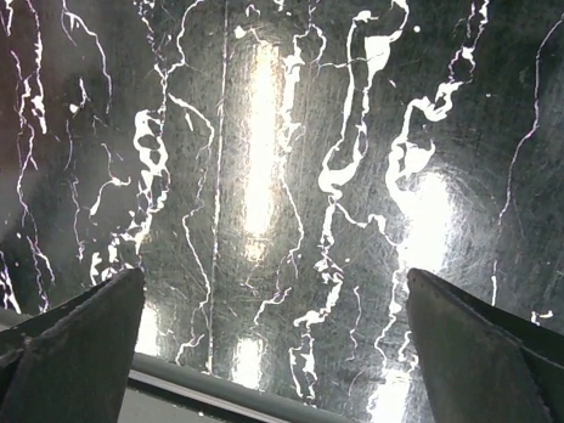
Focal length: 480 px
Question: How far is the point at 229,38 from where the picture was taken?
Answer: about 0.279 metres

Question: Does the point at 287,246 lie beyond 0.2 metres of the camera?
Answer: yes

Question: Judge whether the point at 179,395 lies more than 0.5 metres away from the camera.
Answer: no

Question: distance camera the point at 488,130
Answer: about 0.252 metres

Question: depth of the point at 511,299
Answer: about 0.279 metres

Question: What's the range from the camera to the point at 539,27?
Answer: about 0.229 metres

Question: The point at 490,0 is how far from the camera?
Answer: about 0.231 metres

